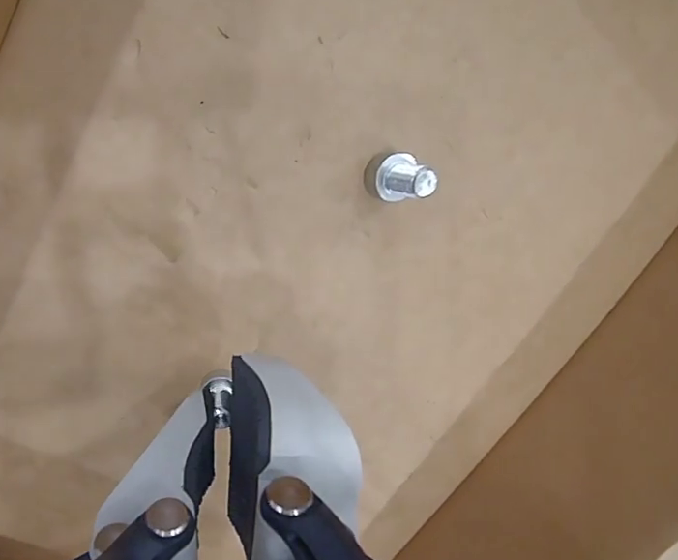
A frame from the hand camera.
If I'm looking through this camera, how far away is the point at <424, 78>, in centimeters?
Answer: 14.2 centimeters
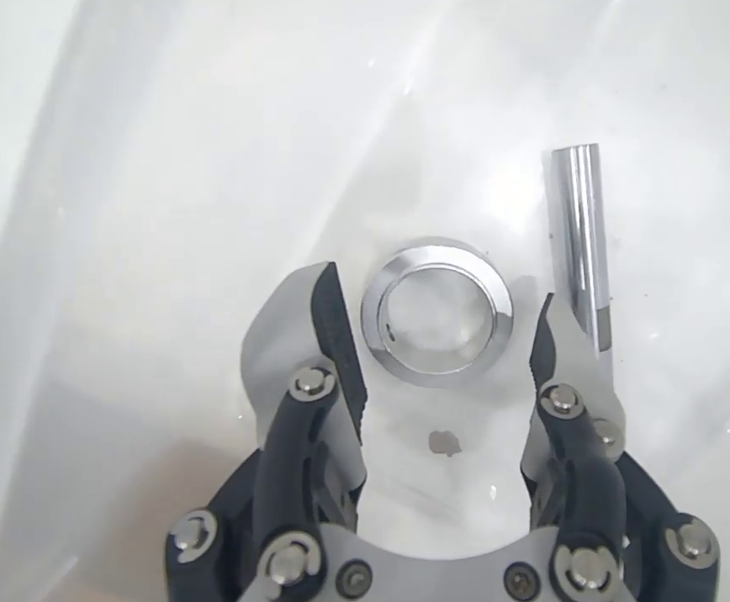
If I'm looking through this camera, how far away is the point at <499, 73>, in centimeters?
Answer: 11.8 centimeters
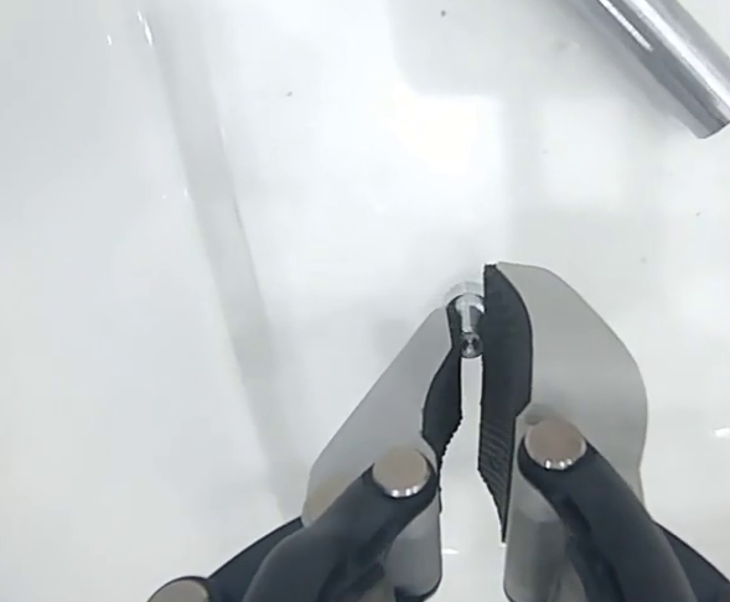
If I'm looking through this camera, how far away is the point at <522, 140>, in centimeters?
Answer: 13.1 centimeters
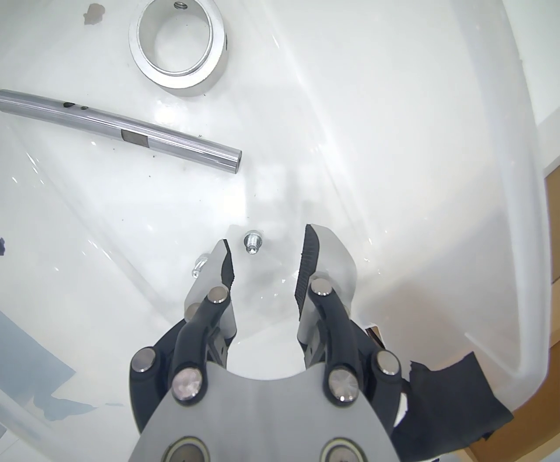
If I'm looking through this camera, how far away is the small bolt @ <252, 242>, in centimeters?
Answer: 15.3 centimeters
